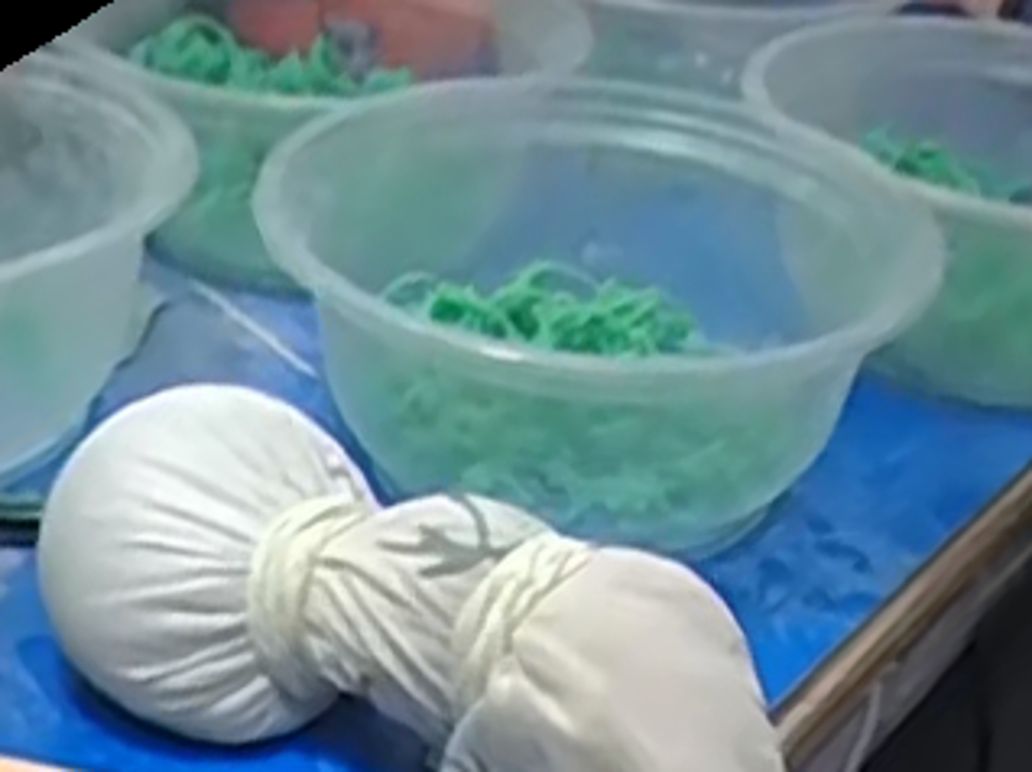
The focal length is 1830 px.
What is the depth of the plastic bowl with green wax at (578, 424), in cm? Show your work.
Edge pixels: (262, 162), (916, 316)
Real size ≈ 14.3 cm
Size in the image = √((916 − 262)² + (316 − 162)²) = 672 px
Depth = focal length × real size / size in the image = 1830 × 14.3 / 672 = 38.9 cm
